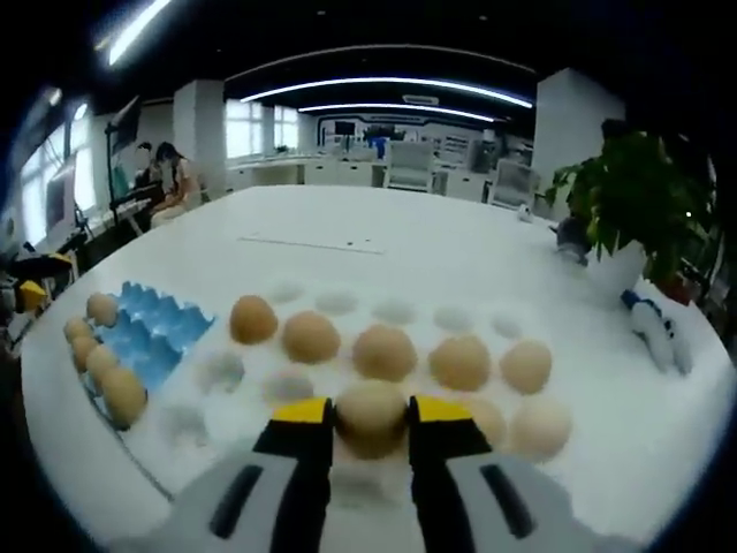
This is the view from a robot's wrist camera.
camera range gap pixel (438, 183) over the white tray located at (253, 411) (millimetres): 2212
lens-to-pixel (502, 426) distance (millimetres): 101
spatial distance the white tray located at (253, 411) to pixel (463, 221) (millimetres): 602
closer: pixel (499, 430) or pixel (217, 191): pixel (499, 430)
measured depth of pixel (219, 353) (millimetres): 147
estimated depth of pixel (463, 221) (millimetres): 577
